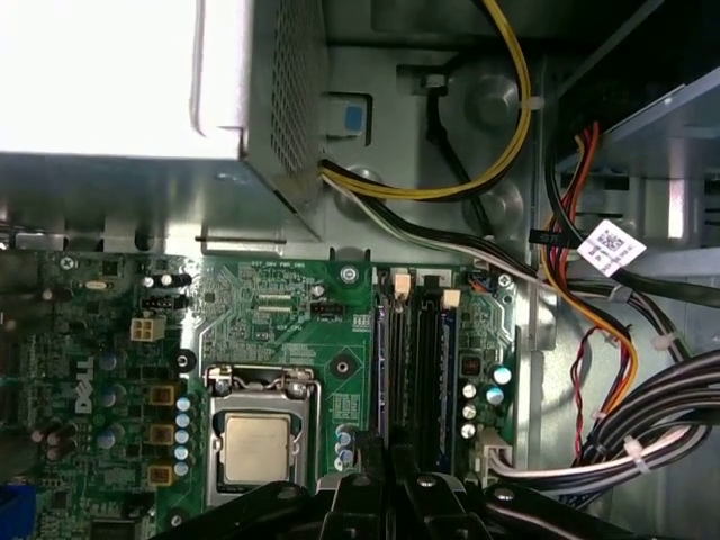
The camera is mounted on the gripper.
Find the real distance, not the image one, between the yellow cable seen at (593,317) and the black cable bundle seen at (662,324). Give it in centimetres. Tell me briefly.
Roughly 2.6 cm in a straight line.
